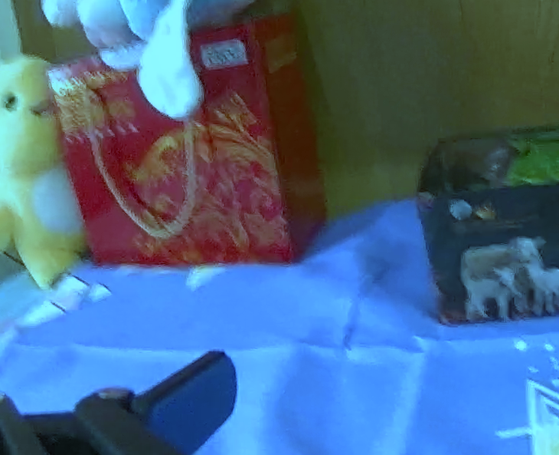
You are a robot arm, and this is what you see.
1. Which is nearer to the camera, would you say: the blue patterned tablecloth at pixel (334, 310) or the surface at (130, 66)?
blue patterned tablecloth at pixel (334, 310)
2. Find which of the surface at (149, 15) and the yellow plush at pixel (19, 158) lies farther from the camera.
yellow plush at pixel (19, 158)
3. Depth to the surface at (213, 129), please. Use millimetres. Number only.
437
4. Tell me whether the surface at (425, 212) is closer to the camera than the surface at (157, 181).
yes
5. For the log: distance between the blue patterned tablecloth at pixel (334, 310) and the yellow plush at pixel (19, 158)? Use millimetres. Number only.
334
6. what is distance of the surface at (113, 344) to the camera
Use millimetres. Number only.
396
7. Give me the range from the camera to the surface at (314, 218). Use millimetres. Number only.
504
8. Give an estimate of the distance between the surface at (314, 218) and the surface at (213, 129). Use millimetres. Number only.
126
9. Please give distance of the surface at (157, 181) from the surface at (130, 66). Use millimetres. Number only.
97
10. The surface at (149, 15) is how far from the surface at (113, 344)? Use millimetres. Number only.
235
